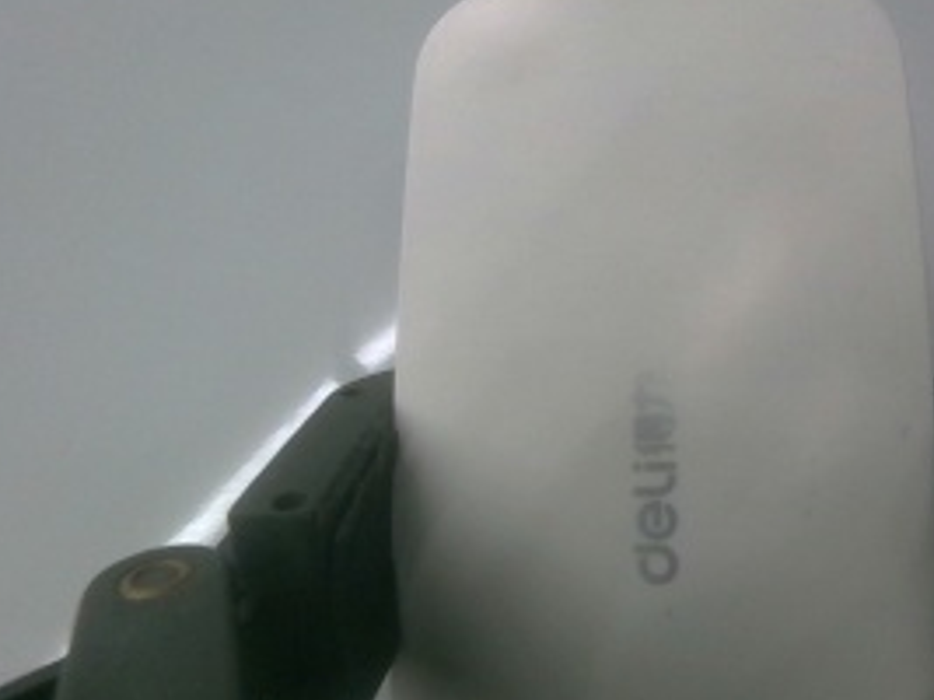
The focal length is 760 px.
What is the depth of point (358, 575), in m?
0.076
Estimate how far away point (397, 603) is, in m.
0.086
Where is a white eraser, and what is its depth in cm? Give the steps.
Location: (669, 505)
Endpoints: (397, 381), (932, 381)
Size in pixels = 932 - 397 = 535 px
True size ~ 6.2 cm
Depth = focal length * true size / size in pixels = 760 * 6.2 / 535 = 8.8 cm
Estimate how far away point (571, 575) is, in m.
0.085
